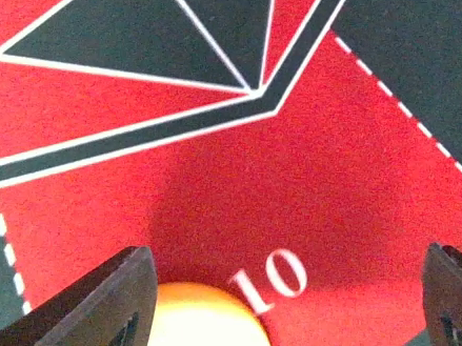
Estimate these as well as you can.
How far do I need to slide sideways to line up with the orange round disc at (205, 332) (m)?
The left-right offset of the orange round disc at (205, 332) with respect to the end effector is 0.020 meters left.

